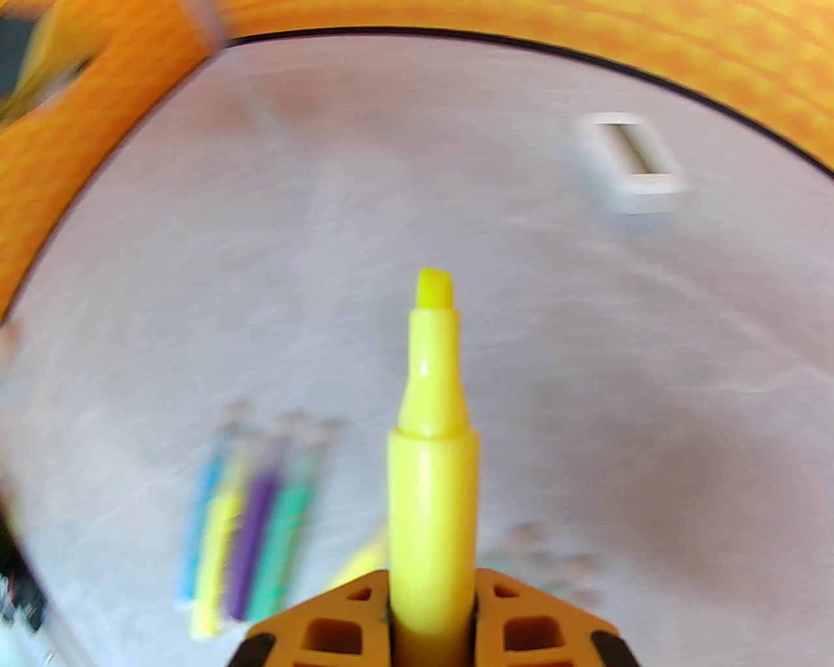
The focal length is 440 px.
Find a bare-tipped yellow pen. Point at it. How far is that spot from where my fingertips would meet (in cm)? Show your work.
Where the fingertips would meet: pixel (431, 575), depth: about 9.0 cm
Bare-tipped yellow pen: pixel (432, 445), depth: about 6.4 cm
Forward = object depth - fingertip depth = 6.4 - 9.0 = -2.6 cm
Right of the fingertips: about -0.1 cm
Down from the fingertips: about -3.6 cm
Straight-line distance = sqrt(forward^2 + right^2 + down^2) = sqrt((-2.6)^2 + (-0.1)^2 + (-3.6)^2) = 4.4 cm
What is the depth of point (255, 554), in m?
0.210
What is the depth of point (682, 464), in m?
0.200
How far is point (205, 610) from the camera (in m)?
0.196
